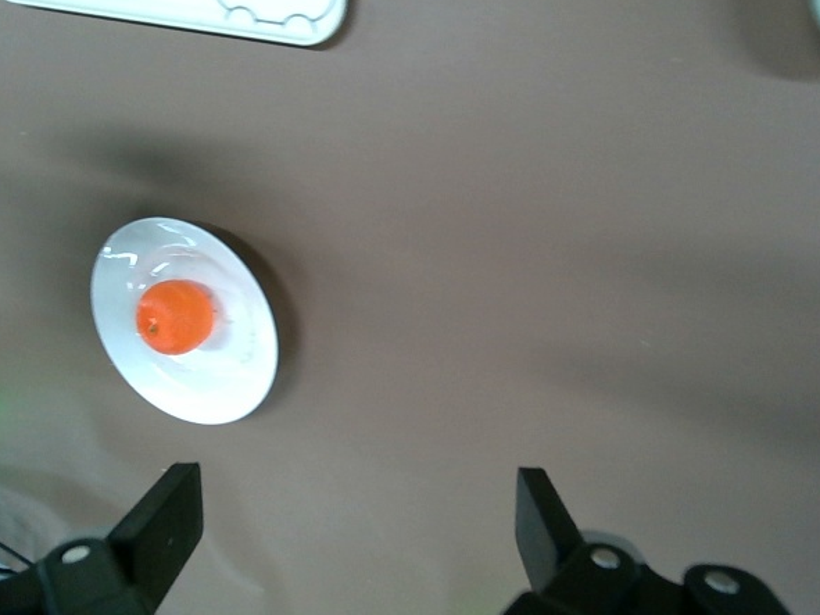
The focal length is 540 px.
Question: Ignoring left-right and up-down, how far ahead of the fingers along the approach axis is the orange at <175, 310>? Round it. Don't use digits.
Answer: Fourteen inches

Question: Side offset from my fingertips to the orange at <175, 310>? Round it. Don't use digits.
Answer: Left: eight inches

